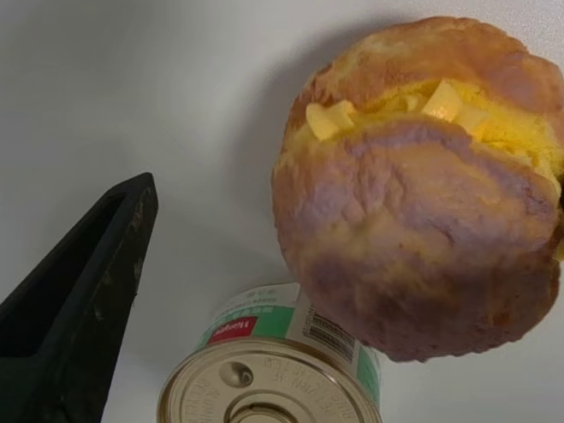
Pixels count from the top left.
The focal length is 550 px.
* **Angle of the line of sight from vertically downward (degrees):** 25
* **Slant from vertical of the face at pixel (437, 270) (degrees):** 85
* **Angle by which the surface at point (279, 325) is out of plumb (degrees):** 1
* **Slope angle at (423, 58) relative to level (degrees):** 42
